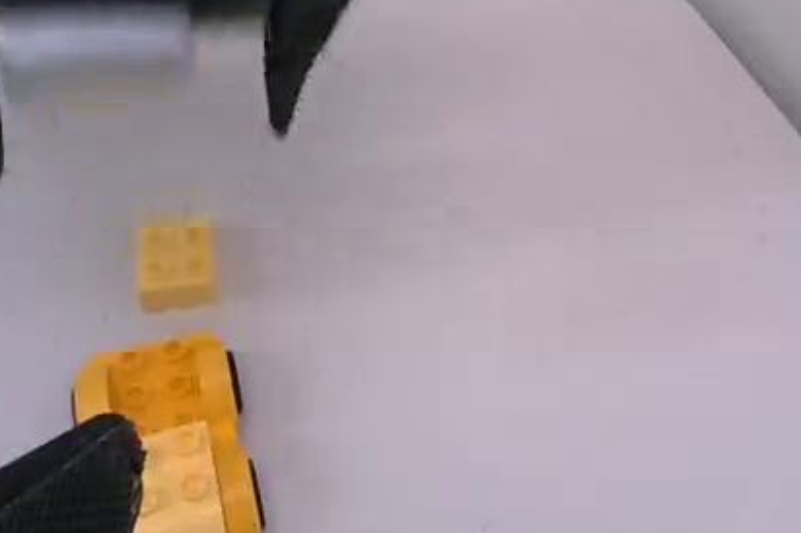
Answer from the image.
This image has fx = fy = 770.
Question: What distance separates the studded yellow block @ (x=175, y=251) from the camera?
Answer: The depth is 34.6 centimeters.

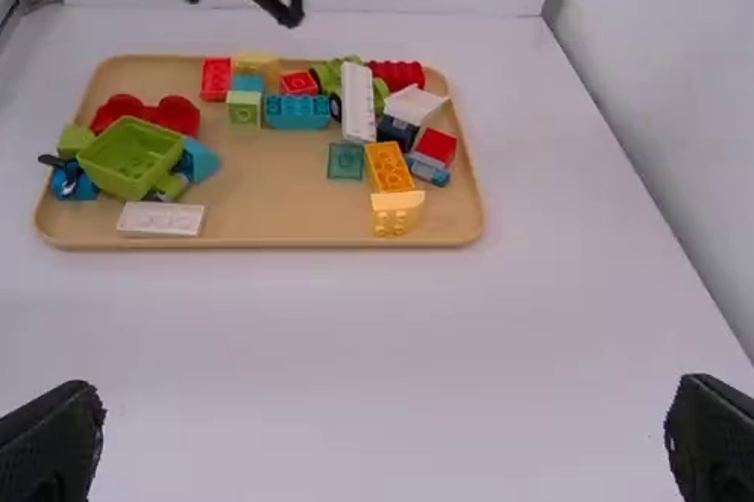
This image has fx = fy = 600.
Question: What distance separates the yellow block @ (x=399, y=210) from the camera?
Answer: The depth is 50.0 centimeters.

